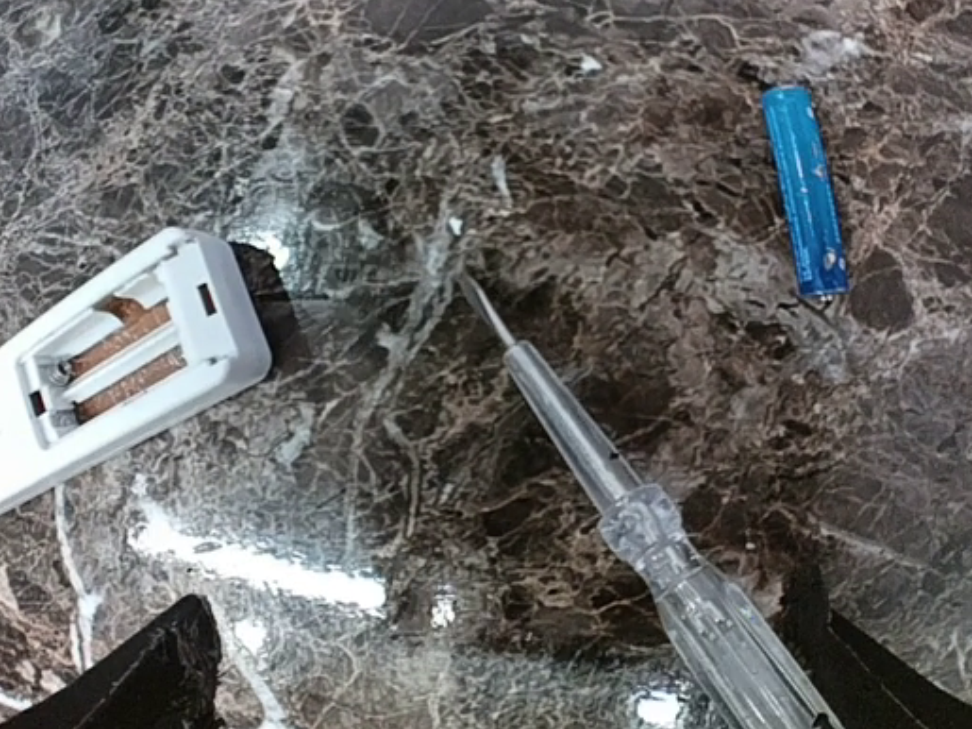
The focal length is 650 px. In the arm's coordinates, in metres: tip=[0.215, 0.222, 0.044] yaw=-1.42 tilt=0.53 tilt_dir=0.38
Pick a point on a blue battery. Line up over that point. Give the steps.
Blue battery: pixel (801, 159)
Spot straight below the gripper: (516, 569)
Offset right in the image ≈ 0.058 m
Offset up in the image ≈ 0.083 m
Image right, in the arm's axes = (cos(yaw), sin(yaw)) = (cos(-1.42), sin(-1.42)) = (0.150, -0.989)
Image up, in the arm's axes = (-sin(yaw), cos(yaw)) = (0.989, 0.150)
Move = offset right * image right + offset up * image up = 0.058 * (0.150, -0.989) + 0.083 * (0.989, 0.150) = (0.091, -0.045) m
New position = tip + move = (0.215, 0.222) + (0.091, -0.045) = (0.306, 0.177) m
Distance to move = sqrt(0.091^2 + (-0.045)^2) = 0.102 m
Lined up before moving (within 0.02 m)? 0.102 >= 0.02, so no
